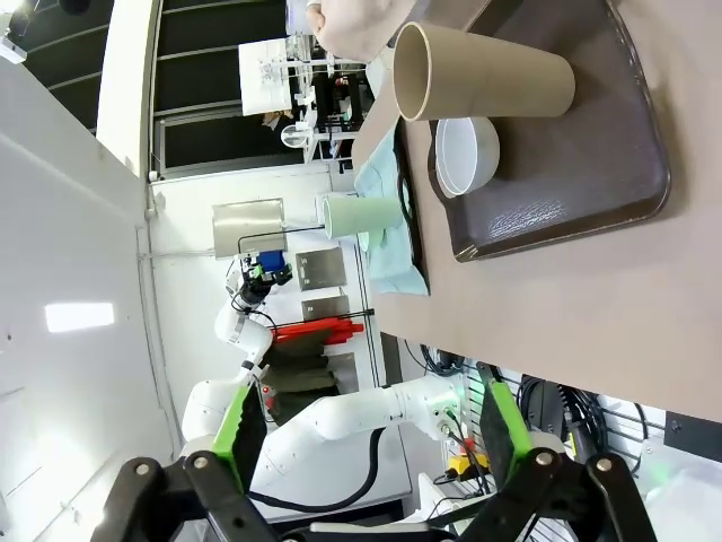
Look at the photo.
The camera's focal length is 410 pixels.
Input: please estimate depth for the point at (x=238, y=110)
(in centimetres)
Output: 429.8 centimetres
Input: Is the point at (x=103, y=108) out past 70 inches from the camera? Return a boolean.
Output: True
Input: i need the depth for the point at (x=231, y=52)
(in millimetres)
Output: 4159 millimetres
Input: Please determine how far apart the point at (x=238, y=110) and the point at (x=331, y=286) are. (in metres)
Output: 2.310 metres
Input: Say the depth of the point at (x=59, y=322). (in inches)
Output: 88.3 inches
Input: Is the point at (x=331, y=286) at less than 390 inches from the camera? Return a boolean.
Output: True
